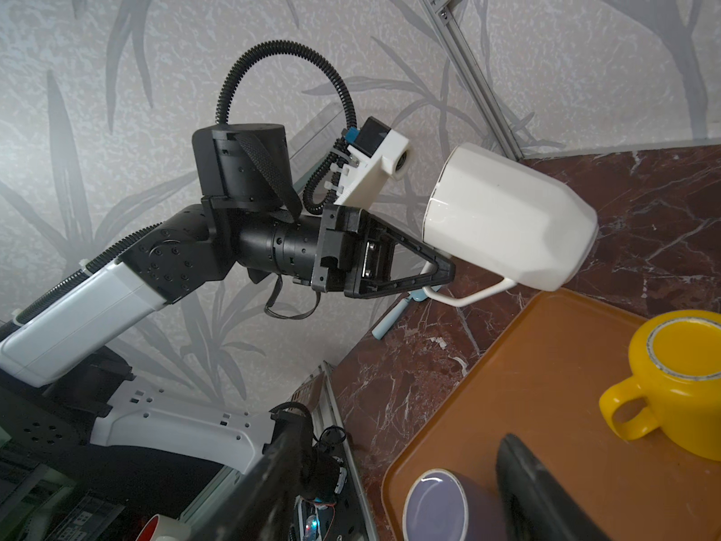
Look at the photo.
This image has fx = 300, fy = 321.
Looking from the camera, should the label 'the yellow mug near 702,389 is on the left of the white faceted mug near 506,234' be rejected?
Answer: yes
Asked to hand over the left-hand one of the two as seen in the picture, which would you give, the purple mug near 440,506 or the yellow mug near 702,389?
Answer: the purple mug
Sorting the white faceted mug near 506,234 and the yellow mug near 702,389 by pixel row counted from the top, largest first, which ends up first in the list: the yellow mug near 702,389 or the white faceted mug near 506,234?
Answer: the yellow mug
Were the photo printed and hung upside down on a wall, which of the purple mug near 440,506 or the yellow mug near 702,389 would be seen nearer the ceiling?
Answer: the purple mug
After a vertical flip of this frame, where would the white faceted mug near 506,234 appear: right or left?
Answer: right
